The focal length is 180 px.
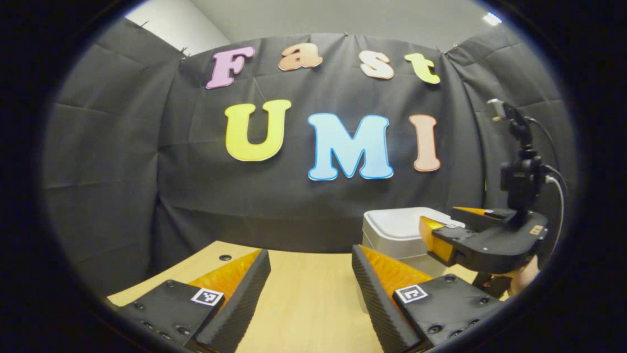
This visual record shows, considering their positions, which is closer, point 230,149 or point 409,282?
point 409,282

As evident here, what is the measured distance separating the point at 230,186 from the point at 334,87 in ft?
2.650

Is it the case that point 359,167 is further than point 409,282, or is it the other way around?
point 359,167

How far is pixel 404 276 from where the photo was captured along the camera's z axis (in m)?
0.092

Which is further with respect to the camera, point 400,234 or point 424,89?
point 424,89

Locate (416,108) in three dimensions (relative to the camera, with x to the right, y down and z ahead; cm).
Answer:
(59.8, -43.7, 84.8)

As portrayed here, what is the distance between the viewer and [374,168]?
0.818 m

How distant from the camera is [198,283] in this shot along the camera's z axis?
0.077m

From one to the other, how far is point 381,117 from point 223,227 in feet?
3.513

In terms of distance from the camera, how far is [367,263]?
4.66 inches

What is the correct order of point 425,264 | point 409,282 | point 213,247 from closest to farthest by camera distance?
point 409,282, point 425,264, point 213,247

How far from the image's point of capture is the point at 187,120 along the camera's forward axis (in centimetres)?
88.1

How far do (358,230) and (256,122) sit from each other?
801 mm

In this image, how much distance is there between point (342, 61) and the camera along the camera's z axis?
2.800 ft

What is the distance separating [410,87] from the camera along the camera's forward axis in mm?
843

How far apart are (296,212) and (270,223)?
15.1cm

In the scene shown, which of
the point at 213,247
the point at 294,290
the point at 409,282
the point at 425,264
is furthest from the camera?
the point at 213,247

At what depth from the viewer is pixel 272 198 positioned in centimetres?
83.5

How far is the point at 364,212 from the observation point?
812 mm

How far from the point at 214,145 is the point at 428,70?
1.482 metres

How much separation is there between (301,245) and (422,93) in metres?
1.193

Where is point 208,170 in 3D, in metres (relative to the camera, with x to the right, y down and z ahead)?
(-0.565, -0.037, 0.855)

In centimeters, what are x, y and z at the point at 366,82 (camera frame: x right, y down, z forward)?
(30.4, -59.4, 85.6)
